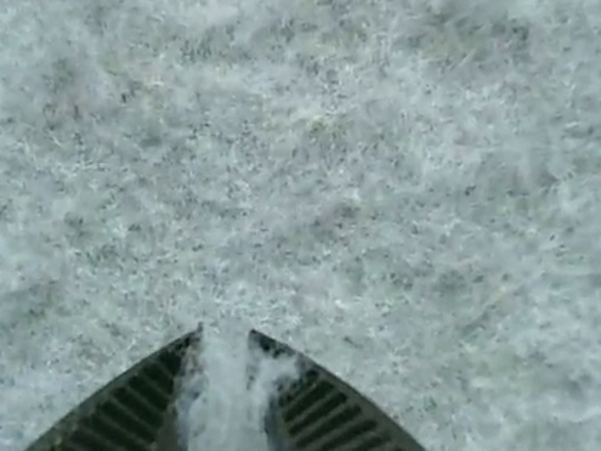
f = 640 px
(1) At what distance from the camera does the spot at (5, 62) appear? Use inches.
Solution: 5.7
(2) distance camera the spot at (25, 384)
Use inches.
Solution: 5.3
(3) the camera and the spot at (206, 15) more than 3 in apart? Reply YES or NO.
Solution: YES.
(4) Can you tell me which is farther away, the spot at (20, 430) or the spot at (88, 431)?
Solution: spot at (20, 430)
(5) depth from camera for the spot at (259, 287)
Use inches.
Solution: 5.6
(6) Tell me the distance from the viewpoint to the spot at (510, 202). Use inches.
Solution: 5.8
